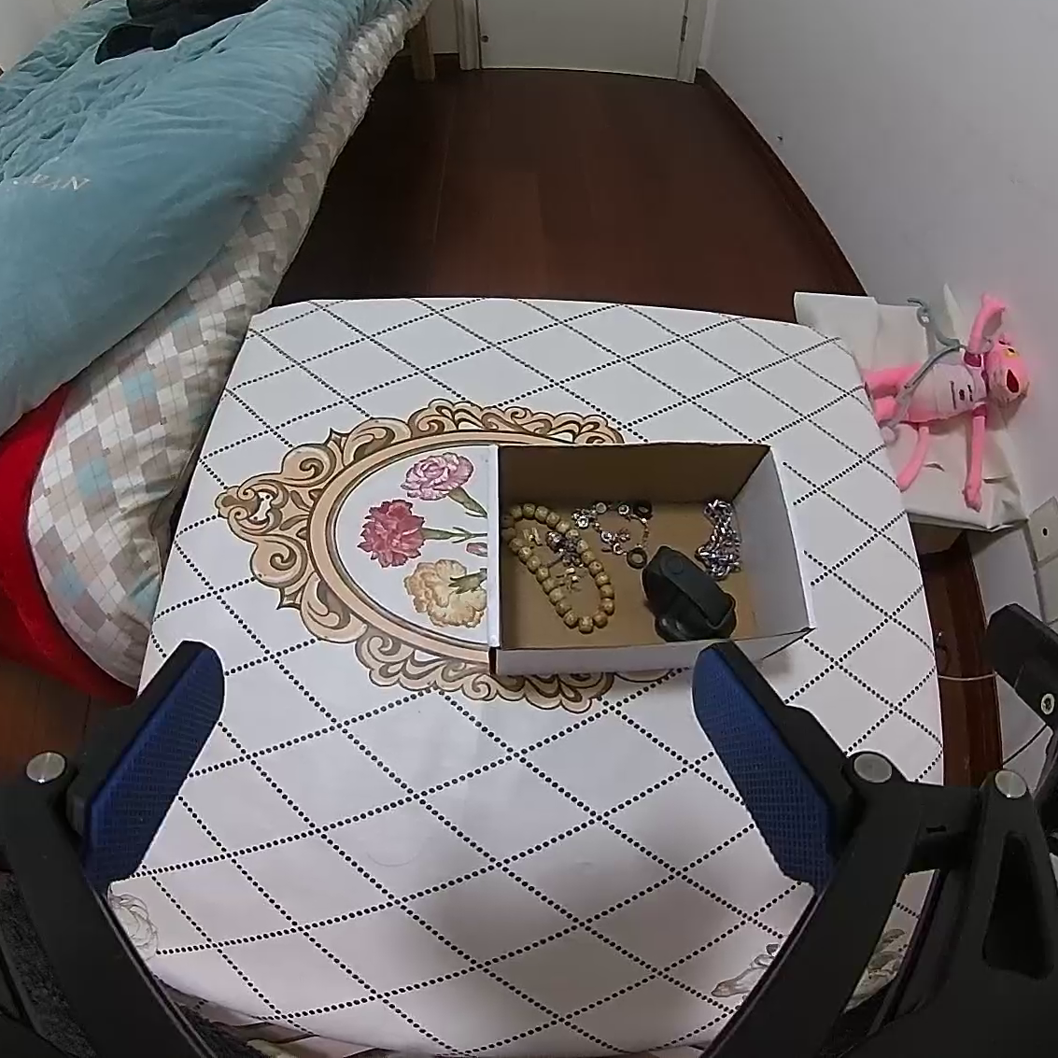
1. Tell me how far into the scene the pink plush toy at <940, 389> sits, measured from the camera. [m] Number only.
0.640
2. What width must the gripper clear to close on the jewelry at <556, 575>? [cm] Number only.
4.2
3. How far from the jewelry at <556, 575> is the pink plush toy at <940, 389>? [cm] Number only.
76.5
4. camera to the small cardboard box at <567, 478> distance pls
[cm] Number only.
35.7
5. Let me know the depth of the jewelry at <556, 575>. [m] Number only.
0.360
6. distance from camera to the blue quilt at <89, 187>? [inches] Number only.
15.3
